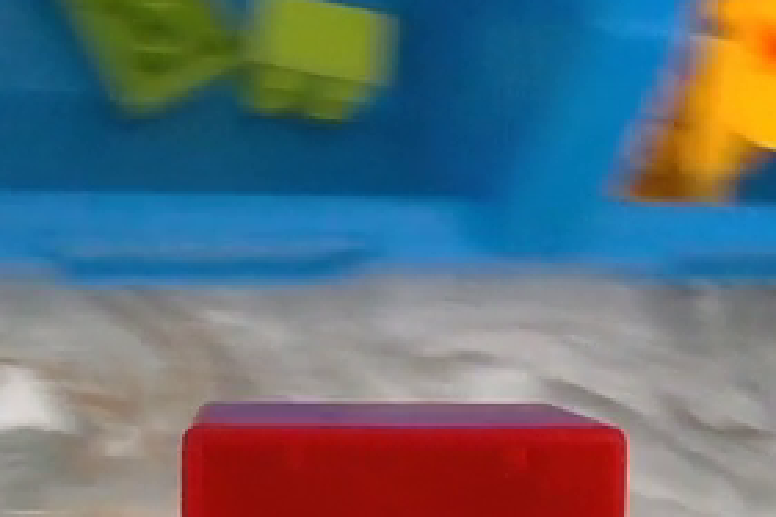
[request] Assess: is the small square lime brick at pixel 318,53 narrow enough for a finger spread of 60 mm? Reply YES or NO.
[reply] YES
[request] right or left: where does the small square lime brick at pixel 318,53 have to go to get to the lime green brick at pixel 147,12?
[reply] left
